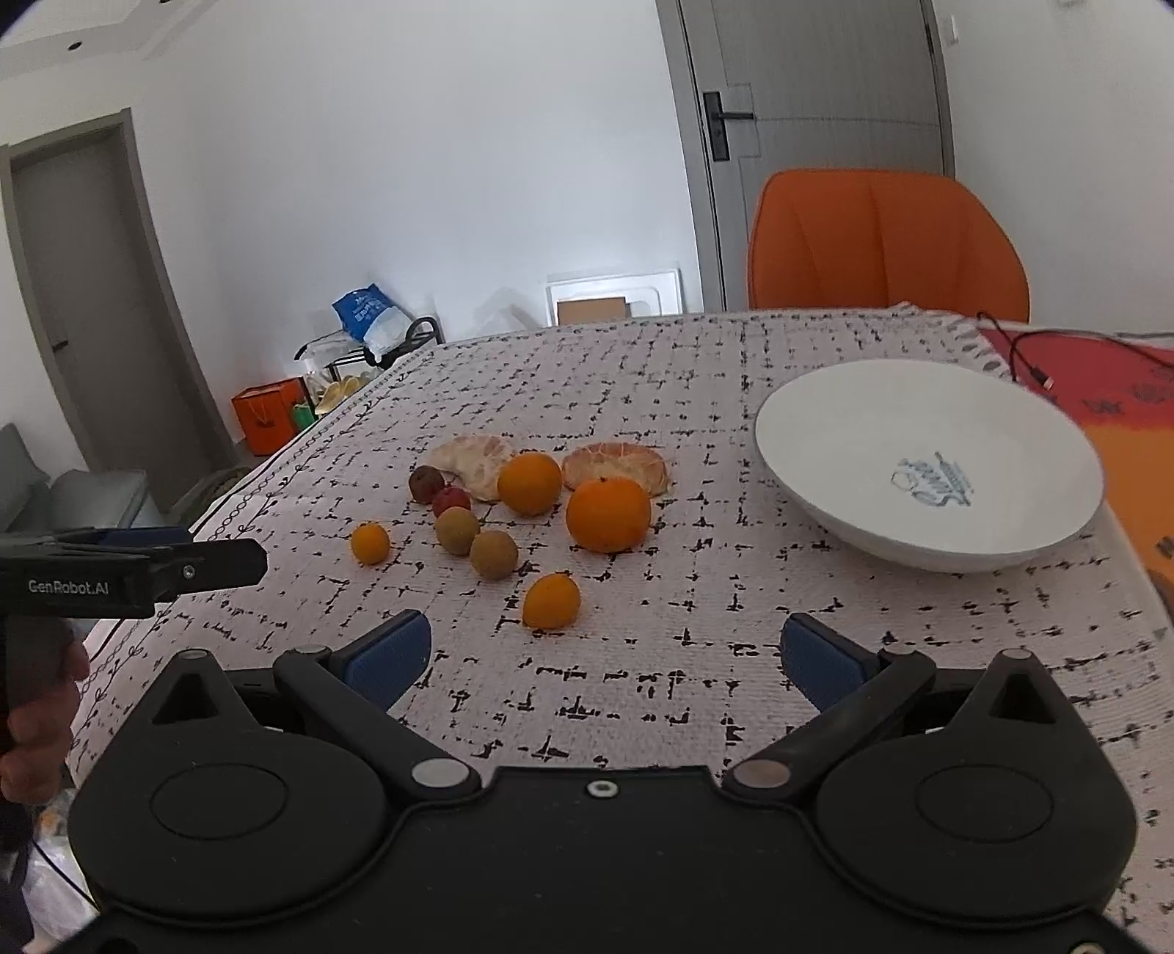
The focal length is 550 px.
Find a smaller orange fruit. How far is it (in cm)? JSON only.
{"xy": [527, 481], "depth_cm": 30.9}
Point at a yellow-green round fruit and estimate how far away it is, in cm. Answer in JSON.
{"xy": [495, 551], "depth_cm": 27.1}
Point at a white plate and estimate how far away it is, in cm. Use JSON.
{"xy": [927, 465], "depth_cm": 28.5}
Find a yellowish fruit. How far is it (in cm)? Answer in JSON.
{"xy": [368, 541], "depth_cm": 30.2}
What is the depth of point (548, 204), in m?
1.666
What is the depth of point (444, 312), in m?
1.965
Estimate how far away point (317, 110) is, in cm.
155.0
